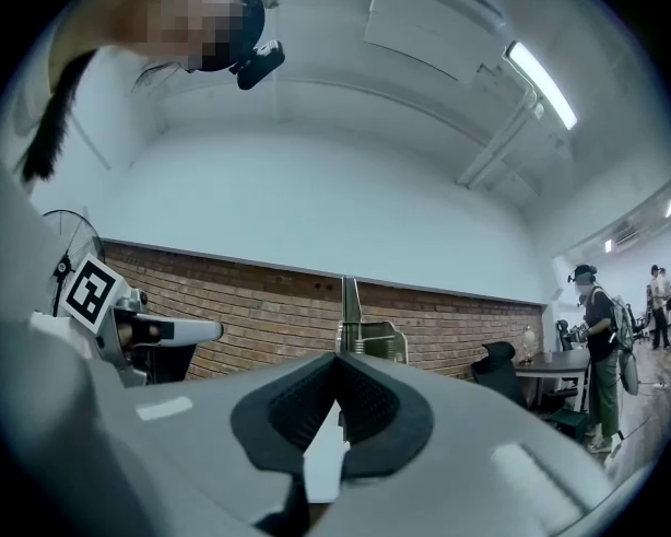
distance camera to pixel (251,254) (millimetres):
918
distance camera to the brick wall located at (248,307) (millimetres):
936
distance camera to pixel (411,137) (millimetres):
1578
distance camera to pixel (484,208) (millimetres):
1590
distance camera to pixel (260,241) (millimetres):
957
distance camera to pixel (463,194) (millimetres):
1575
